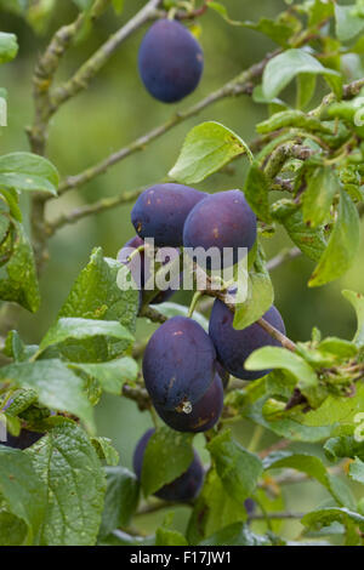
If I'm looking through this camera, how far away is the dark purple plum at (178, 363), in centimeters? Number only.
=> 46.4
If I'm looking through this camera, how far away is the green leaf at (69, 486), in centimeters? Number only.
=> 44.7
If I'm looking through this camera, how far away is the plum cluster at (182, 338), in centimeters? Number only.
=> 46.8
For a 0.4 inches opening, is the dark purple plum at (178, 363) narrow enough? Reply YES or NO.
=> NO
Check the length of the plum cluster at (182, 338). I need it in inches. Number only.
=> 3.7
